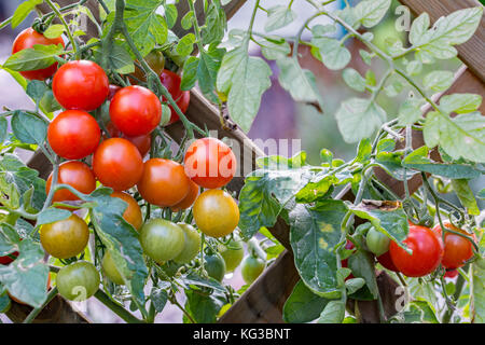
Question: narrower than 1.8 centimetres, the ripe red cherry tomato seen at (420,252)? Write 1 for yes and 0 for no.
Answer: 0

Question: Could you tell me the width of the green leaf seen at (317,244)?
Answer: 2.9 centimetres

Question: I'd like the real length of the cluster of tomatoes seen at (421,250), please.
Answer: 7.6 centimetres

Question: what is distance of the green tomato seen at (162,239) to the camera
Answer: 43.5 centimetres

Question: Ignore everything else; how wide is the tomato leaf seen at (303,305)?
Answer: 2.6 centimetres

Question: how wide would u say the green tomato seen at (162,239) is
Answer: 2.5 centimetres

